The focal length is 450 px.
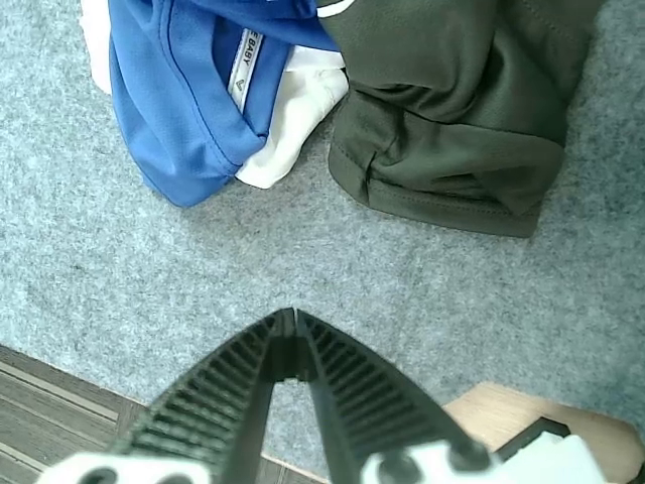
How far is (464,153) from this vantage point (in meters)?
0.20

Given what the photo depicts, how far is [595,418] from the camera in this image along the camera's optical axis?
0.755 feet

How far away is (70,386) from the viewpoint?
3.953 ft

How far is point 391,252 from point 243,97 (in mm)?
112

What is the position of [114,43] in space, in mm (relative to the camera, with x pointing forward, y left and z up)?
(224, 101, 98)

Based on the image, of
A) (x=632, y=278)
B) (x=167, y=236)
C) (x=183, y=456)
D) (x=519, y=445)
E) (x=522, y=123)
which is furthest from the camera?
(x=167, y=236)

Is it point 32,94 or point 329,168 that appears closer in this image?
point 329,168

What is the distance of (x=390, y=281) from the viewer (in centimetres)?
25.1

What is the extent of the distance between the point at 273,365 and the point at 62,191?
0.26 meters

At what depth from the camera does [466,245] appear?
23.8 cm

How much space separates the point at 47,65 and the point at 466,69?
0.27m

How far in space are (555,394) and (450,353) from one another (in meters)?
0.05

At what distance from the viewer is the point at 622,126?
215 mm

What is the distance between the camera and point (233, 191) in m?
0.27

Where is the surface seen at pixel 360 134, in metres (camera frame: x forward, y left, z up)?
(0.233, -0.020, 0.056)

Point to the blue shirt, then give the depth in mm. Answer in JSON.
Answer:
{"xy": [181, 91], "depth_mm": 223}

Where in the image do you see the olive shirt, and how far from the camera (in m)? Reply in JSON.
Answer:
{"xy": [455, 110], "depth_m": 0.211}

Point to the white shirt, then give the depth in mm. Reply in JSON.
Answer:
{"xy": [293, 110], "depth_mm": 234}

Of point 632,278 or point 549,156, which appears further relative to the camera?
point 632,278

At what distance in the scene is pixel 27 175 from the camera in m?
0.31
